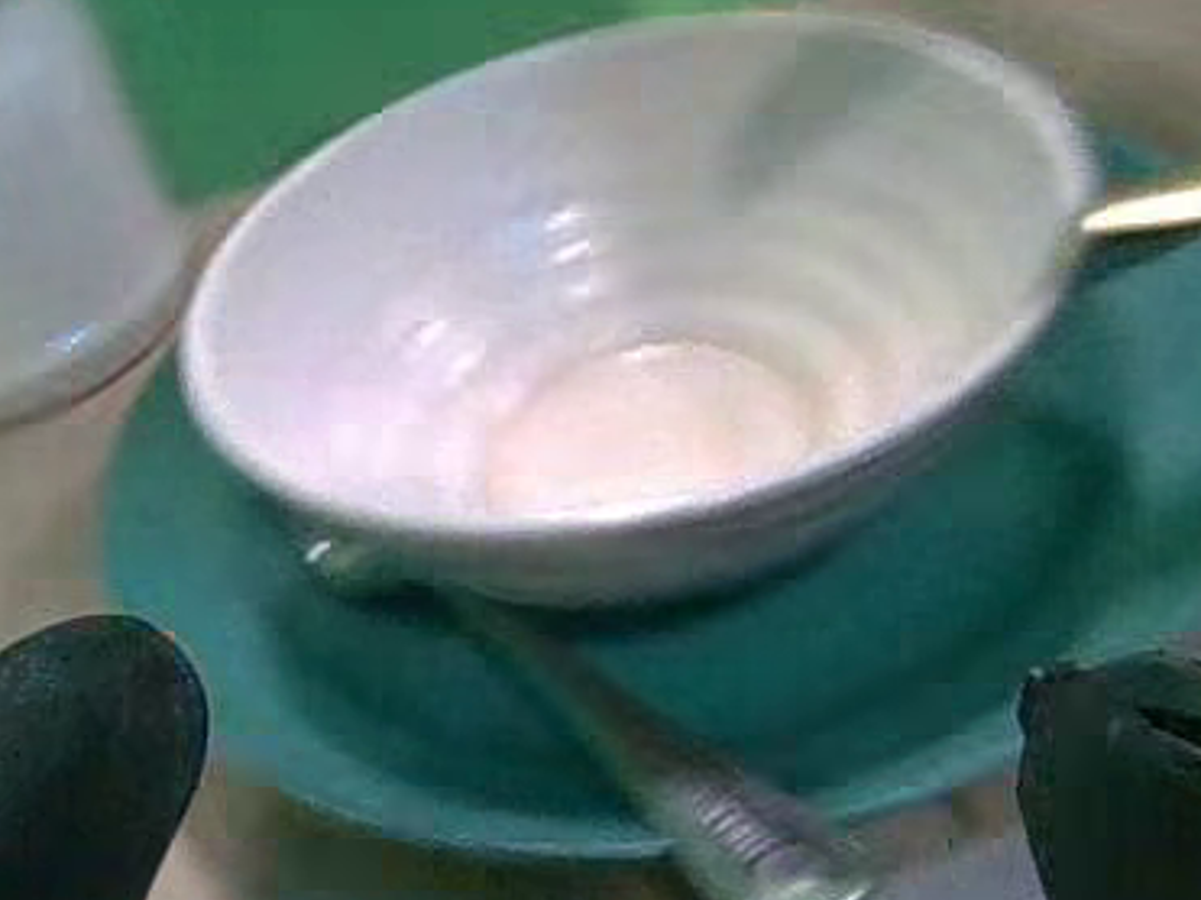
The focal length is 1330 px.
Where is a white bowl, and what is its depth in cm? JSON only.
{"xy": [619, 312], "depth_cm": 28.0}
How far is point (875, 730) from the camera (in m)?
0.208
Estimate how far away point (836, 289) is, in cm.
25.1
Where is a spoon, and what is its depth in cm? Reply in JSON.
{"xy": [791, 885], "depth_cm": 16.6}
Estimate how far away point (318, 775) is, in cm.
20.9
